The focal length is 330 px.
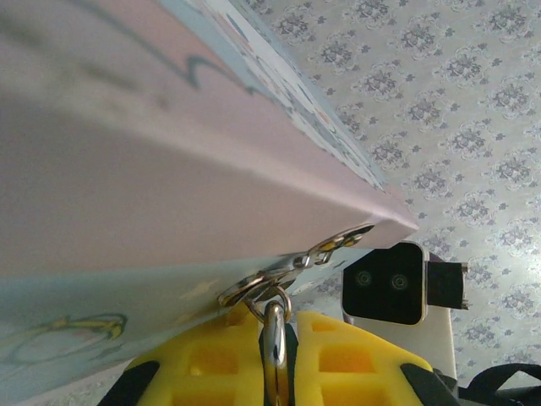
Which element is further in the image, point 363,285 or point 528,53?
point 528,53

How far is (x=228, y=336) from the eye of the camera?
2.91 inches

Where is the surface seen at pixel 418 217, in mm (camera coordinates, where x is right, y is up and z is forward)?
(257, -25, 566)

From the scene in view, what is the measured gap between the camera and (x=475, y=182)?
54.9 centimetres

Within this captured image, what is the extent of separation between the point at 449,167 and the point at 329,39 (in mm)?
292

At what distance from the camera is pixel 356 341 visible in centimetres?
7.1

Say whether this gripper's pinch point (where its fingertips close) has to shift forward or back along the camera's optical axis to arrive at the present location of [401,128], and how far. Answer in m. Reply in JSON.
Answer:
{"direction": "forward", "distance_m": 0.457}

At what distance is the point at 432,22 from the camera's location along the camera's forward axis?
522mm

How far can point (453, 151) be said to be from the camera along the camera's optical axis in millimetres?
545

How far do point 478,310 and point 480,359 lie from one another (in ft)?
0.301

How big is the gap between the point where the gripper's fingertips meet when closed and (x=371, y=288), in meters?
0.075

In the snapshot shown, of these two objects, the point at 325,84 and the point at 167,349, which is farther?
the point at 325,84

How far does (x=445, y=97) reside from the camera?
534 mm

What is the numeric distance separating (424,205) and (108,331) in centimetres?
58.3

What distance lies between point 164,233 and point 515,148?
0.650 metres

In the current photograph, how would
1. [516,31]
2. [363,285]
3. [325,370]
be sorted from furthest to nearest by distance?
1. [516,31]
2. [363,285]
3. [325,370]

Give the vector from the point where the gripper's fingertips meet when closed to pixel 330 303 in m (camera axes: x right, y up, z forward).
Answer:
(0.112, -0.148, 0.511)

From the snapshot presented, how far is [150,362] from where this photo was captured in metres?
0.064

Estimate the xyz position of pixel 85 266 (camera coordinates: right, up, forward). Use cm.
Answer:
(-2.4, -0.8, 4.3)

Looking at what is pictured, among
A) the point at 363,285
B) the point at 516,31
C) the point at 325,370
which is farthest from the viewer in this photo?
the point at 516,31

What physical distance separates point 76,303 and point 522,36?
681mm

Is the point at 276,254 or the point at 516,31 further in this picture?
the point at 516,31

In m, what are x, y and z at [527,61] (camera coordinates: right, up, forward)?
(0.405, 0.221, 0.514)

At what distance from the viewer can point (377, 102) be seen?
550 mm

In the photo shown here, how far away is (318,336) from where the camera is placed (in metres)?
0.074

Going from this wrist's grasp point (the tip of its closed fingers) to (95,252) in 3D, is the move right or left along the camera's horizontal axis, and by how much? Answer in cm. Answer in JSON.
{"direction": "left", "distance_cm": 2.4}
